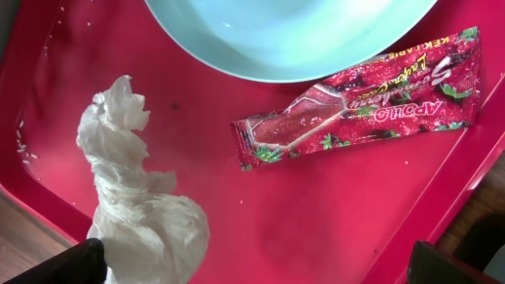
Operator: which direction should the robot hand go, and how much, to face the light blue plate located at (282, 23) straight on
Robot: Right: 1.5 centimetres, then up: 5.6 centimetres
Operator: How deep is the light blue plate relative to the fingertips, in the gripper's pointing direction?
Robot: 12.9 centimetres
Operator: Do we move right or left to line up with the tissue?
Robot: Left
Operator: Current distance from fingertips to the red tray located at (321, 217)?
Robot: 11.4 centimetres
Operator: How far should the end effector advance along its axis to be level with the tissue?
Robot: 1.7 centimetres
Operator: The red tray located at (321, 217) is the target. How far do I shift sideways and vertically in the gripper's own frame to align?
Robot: Right: 4.0 centimetres, then down: 5.7 centimetres
